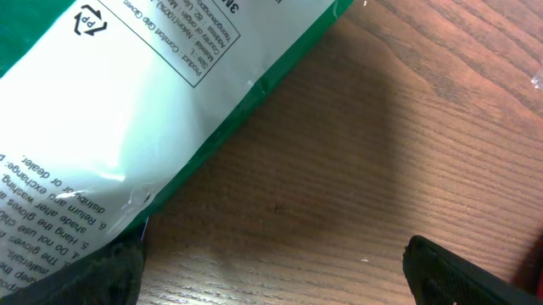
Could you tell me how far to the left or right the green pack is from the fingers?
My estimate is 0.038 m left.
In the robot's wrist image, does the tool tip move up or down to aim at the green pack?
Go up to aim at the green pack.
